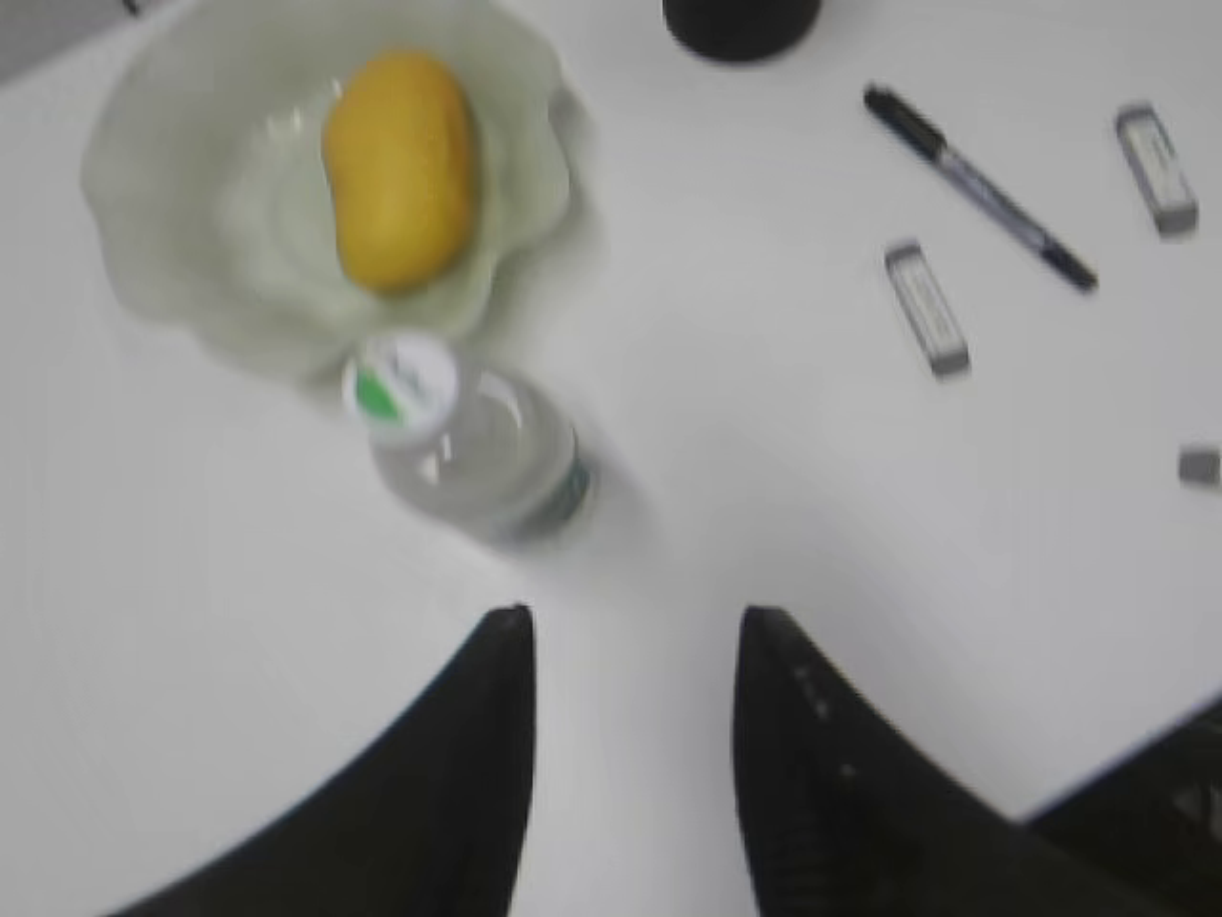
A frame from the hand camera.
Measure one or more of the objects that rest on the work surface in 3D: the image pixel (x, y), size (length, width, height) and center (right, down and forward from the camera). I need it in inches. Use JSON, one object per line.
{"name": "clear plastic bottle", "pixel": [474, 447], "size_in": [2.2, 1.4, 6.6], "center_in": [-1.5, 0.2, 12.4]}

